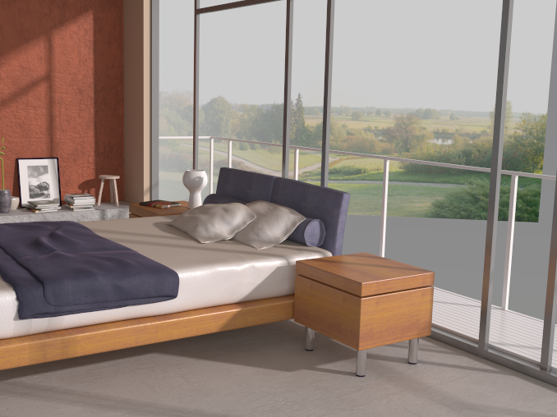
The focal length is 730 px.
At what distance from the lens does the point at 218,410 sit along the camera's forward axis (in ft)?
11.9

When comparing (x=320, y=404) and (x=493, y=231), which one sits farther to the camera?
(x=493, y=231)

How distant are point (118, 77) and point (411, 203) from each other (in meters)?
17.6

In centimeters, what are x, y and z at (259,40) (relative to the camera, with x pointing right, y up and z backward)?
(-65, 569, -2469)

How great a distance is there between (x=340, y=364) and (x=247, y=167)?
836 inches

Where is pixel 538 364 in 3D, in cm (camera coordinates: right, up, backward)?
(151, -91, -424)

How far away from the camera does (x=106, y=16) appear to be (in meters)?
8.45

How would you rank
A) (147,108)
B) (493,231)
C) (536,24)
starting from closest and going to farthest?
1. (493,231)
2. (147,108)
3. (536,24)

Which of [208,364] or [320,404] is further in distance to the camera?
[208,364]

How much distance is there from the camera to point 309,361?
171 inches

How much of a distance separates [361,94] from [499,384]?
21156 millimetres

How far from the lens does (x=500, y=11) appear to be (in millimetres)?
23785

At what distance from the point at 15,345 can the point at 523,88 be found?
75.4 ft

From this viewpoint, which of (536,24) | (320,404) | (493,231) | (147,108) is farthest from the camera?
(536,24)

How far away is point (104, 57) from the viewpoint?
8501 mm

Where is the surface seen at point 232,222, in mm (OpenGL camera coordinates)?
(-323, -95, -5075)

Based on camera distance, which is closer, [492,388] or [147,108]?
[492,388]

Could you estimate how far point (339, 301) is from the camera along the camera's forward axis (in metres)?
4.14

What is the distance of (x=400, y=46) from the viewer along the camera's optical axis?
24.2m

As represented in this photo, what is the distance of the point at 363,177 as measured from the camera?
25.0 meters

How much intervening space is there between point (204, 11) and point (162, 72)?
60.5ft

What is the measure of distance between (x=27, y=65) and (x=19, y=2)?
2.18 feet

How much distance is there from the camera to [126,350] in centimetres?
446
